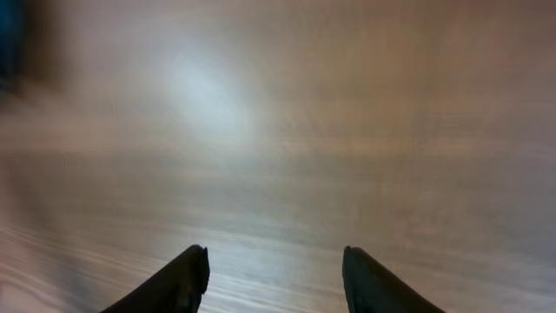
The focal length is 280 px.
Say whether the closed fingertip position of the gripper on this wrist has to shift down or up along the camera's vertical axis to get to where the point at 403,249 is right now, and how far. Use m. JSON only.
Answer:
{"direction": "down", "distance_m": 0.036}

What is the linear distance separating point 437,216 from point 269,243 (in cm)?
13.8

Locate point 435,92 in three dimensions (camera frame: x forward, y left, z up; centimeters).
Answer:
(18.7, -10.7, 4.2)

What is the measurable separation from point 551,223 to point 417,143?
9.1 cm

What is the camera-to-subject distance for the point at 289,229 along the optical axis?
0.806ft

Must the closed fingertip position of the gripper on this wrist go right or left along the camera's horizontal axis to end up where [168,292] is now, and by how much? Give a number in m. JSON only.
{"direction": "left", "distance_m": 0.024}

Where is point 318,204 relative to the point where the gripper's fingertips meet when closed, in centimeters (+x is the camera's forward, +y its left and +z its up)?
(13.7, -3.5, -0.6)

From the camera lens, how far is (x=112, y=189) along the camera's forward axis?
32.8cm

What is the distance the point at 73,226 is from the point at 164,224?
0.538 ft

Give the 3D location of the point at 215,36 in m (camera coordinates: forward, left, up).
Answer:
(0.245, 0.053, 0.103)

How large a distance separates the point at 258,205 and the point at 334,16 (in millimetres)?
165

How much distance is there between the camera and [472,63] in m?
0.18

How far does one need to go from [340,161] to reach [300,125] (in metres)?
0.04

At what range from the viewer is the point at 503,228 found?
0.18 meters

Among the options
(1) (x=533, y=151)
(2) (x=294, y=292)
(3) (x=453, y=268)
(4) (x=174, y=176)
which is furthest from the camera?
(4) (x=174, y=176)

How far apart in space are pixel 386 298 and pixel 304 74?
0.603 ft

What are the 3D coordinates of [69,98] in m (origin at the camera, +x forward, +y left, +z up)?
(0.334, 0.247, 0.068)

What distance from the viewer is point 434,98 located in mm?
188

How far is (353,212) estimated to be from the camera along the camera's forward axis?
22.2 centimetres

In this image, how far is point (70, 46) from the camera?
12.56 inches

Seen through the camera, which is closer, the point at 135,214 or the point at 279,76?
the point at 279,76

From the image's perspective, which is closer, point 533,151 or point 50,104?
point 533,151

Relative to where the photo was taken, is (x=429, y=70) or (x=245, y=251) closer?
(x=429, y=70)

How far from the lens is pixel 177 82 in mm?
268

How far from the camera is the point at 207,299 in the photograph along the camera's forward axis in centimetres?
29.7

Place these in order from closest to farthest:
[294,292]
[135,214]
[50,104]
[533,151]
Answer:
1. [533,151]
2. [294,292]
3. [135,214]
4. [50,104]

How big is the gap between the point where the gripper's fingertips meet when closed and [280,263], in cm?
17.2
